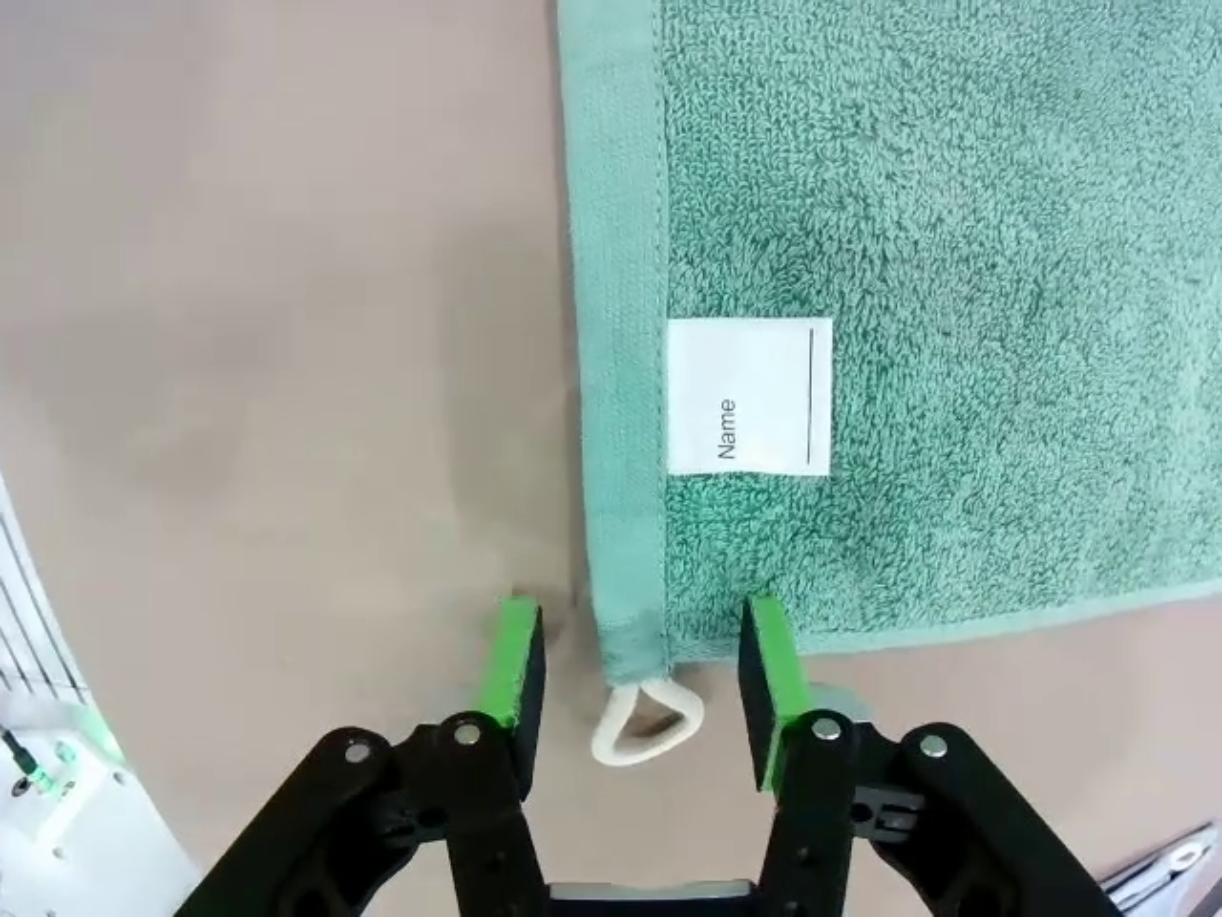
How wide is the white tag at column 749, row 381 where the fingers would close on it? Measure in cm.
3.4 centimetres

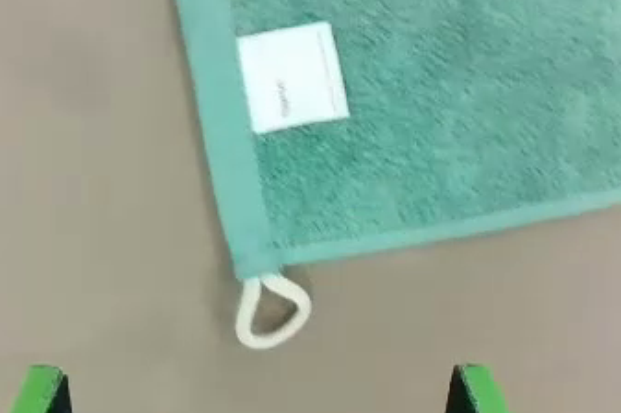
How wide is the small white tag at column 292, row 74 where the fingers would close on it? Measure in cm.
3.2 centimetres

